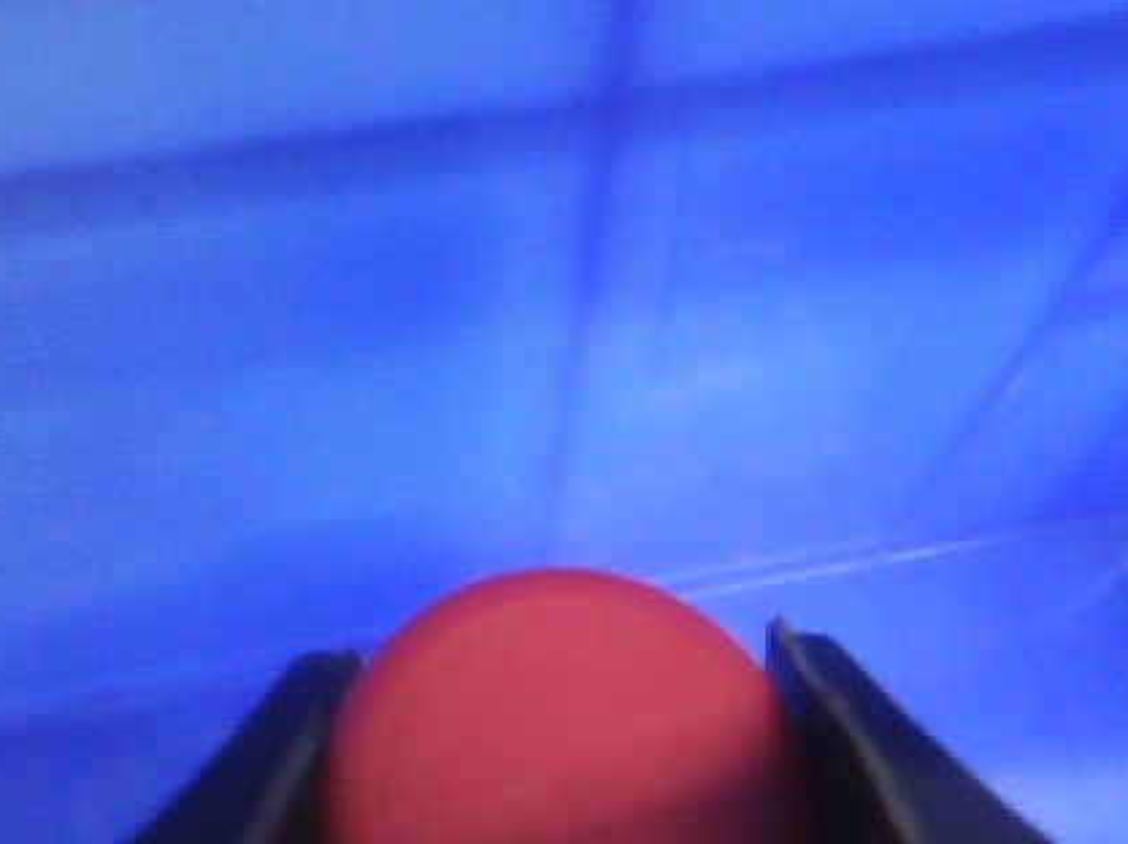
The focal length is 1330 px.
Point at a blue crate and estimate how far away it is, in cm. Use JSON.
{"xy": [279, 201], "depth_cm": 12.6}
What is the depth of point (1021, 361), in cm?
19.4
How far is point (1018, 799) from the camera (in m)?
0.220
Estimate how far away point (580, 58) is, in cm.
12.0
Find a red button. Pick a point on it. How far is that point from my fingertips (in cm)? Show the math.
Where the fingertips would meet: pixel (572, 745), depth ≈ 11.7 cm
Red button: pixel (566, 804), depth ≈ 9.8 cm
Forward = object depth - fingertip depth = 9.8 - 11.7 = -1.9 cm
Right of the fingertips ≈ -0.1 cm
Down from the fingertips ≈ -0.1 cm
Distance = sqrt(forward^2 + right^2 + down^2) = sqrt((-1.9)^2 + (-0.1)^2 + (-0.1)^2) = 1.9 cm
